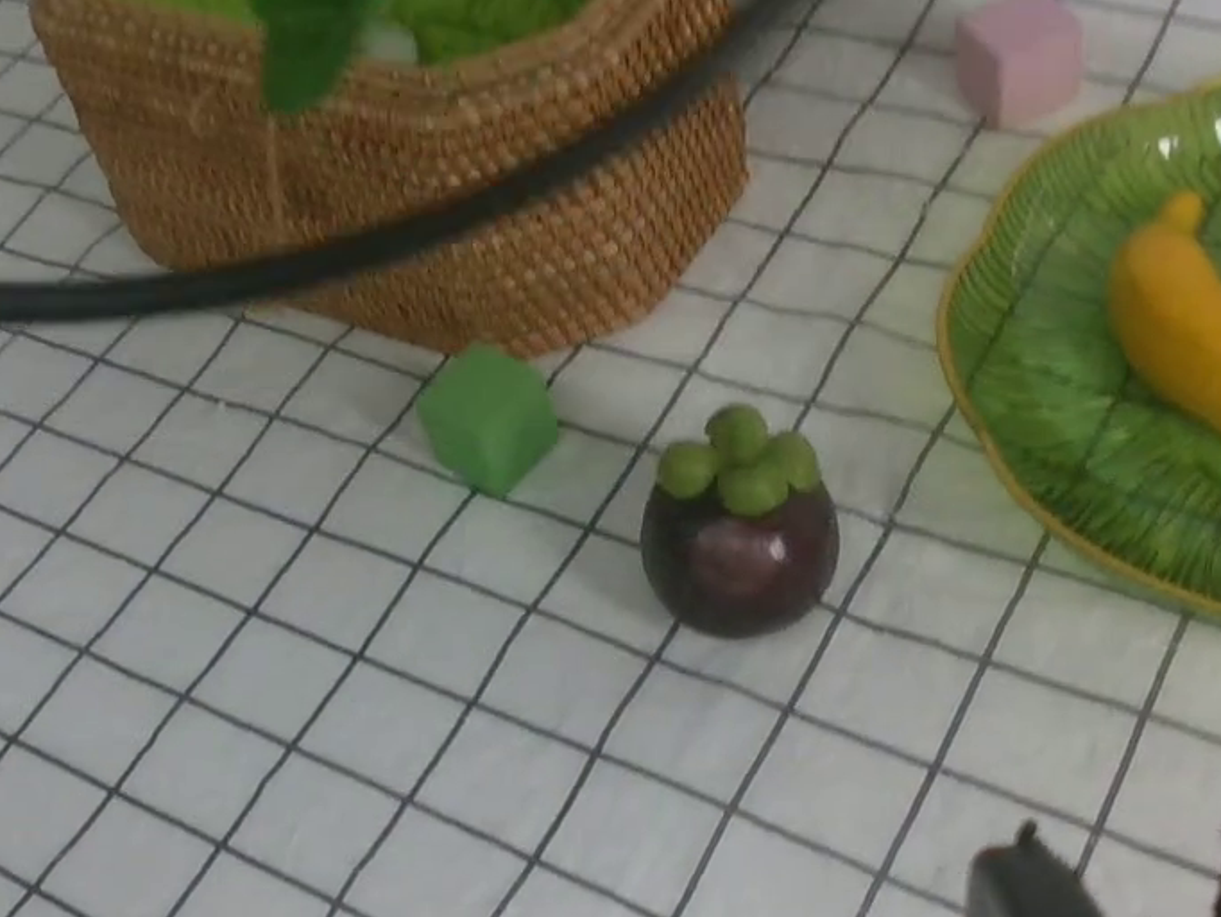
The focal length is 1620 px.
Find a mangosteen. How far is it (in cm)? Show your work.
Position in the image: (736, 538)
Endpoints: (705, 442), (772, 631)
Size in the image = sqrt((772 - 705)^2 + (631 - 442)^2) = 201 px
True size ≈ 6.3 cm
Depth = focal length * true size / size in the image = 1620 * 6.3 / 201 = 50.8 cm
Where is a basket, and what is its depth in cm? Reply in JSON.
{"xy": [244, 183], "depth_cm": 62.9}
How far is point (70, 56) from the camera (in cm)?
63.7
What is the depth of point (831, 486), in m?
0.561
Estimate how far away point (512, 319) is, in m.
0.610
